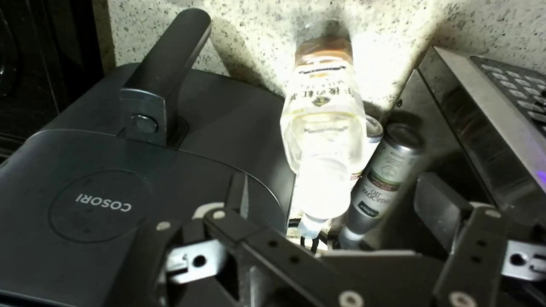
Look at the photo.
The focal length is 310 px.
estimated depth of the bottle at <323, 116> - 0.209m
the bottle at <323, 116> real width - 0.058m
